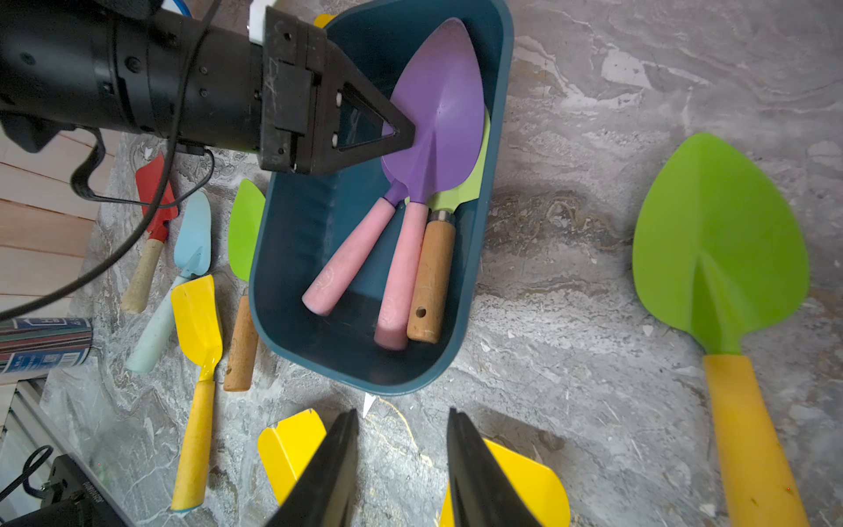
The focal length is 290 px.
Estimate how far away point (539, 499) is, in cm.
16.8
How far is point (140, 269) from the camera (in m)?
0.349
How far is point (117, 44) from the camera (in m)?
0.126
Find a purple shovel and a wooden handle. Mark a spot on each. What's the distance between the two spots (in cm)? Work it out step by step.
Purple shovel: at (437, 94), depth ≈ 21.8 cm
Wooden handle: at (440, 233), depth ≈ 20.9 cm
Gap in the image plane ≈ 9.7 cm
Depth gap = 21.8 - 20.9 = 0.9 cm
Straight-line distance = √(gap in the image plane² + depth gap²) = √(9.7² + 0.9²) = 9.7 cm
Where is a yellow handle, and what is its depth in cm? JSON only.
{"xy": [751, 423], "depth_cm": 14.0}
